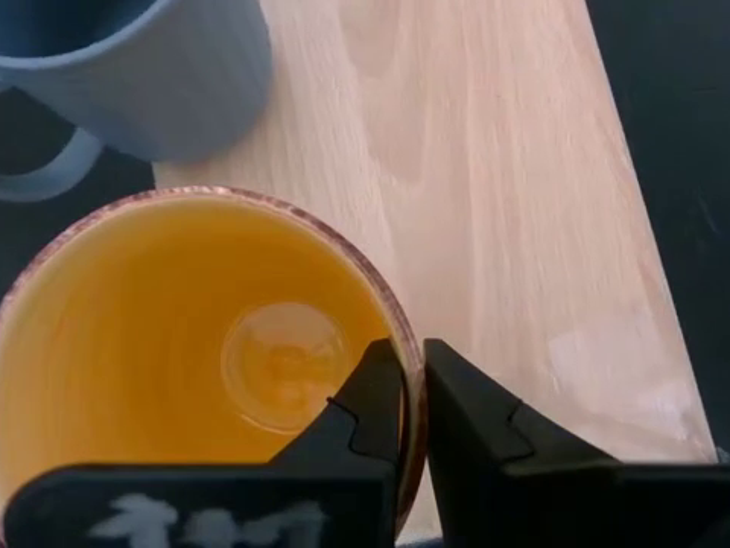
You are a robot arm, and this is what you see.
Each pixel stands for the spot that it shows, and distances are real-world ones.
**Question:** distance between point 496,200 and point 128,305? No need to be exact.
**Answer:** ~16 cm

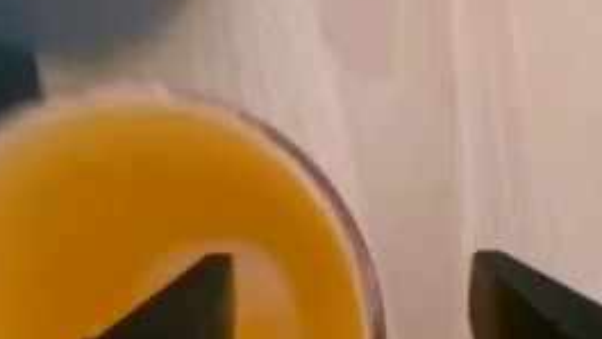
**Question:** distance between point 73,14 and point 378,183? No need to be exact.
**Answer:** ~11 cm

